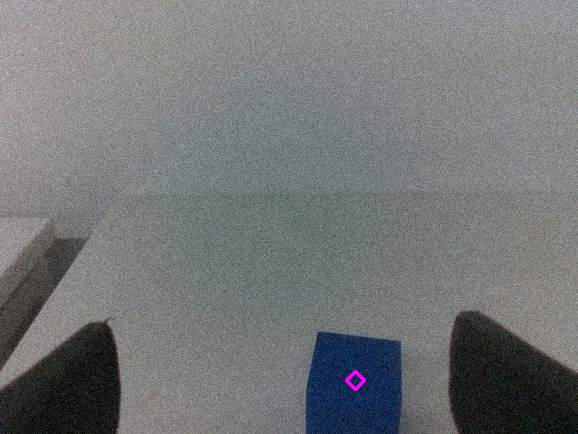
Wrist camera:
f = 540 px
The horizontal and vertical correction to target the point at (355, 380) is 4 cm right and 12 cm down.
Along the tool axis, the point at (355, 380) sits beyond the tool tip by 14 cm.
